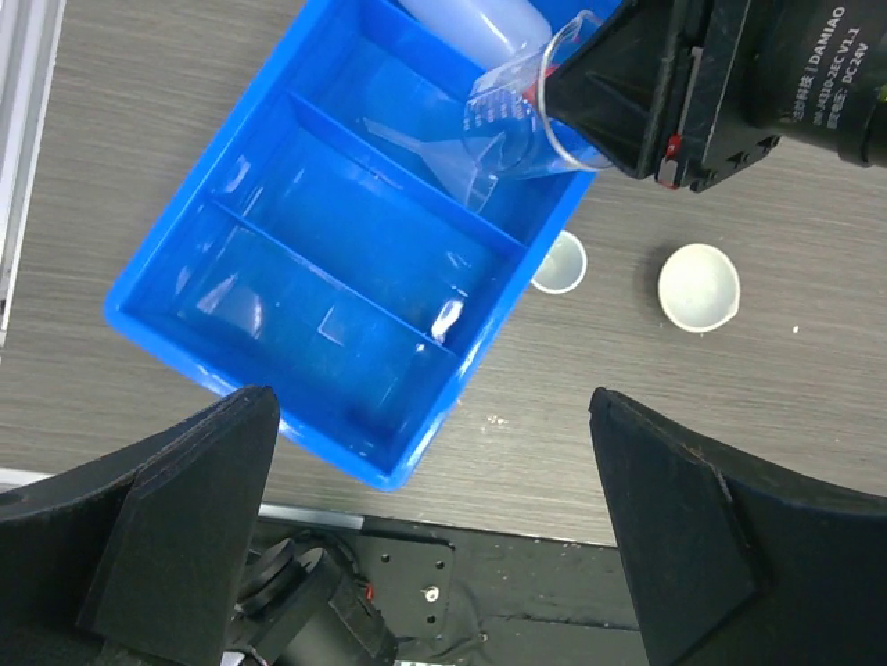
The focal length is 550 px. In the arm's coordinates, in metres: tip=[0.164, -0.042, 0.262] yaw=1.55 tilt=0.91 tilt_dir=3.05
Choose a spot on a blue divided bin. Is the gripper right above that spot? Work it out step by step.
Blue divided bin: at (284, 312)
Where the gripper would land: (403, 371)
Error right in the image ≈ -0.085 m
Error up in the image ≈ 0.042 m
Image right, in the arm's axes = (cos(yaw), sin(yaw)) = (cos(1.55), sin(1.55)) = (0.021, 1.000)
Image up, in the arm's axes = (-sin(yaw), cos(yaw)) = (-1.000, 0.021)
Move = error right × image right + error up × image up = -0.085 × (0.021, 1.000) + 0.042 × (-1.000, 0.021) = (-0.044, -0.084) m
Target = tip + move = (0.164, -0.042) + (-0.044, -0.084) = (0.120, -0.126) m
Length of the move = √((-0.044)² + (-0.084)²) = 0.095 m
Lined up (within 0.02 m)? 0.095 ≥ 0.02, so no
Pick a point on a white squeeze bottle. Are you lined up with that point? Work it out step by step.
White squeeze bottle: at (491, 31)
Where the gripper would land: (403, 371)
Error right in the image ≈ 0.054 m
Error up in the image ≈ 0.224 m
Image right, in the arm's axes = (cos(yaw), sin(yaw)) = (cos(1.55), sin(1.55)) = (0.021, 1.000)
Image up, in the arm's axes = (-sin(yaw), cos(yaw)) = (-1.000, 0.021)
Move = error right × image right + error up × image up = 0.054 × (0.021, 1.000) + 0.224 × (-1.000, 0.021) = (-0.223, 0.059) m
Target = tip + move = (0.164, -0.042) + (-0.223, 0.059) = (-0.059, 0.017) m
Length of the move = √((-0.223)² + 0.059²) = 0.231 m
Lined up (within 0.02 m)? 0.231 ≥ 0.02, so no
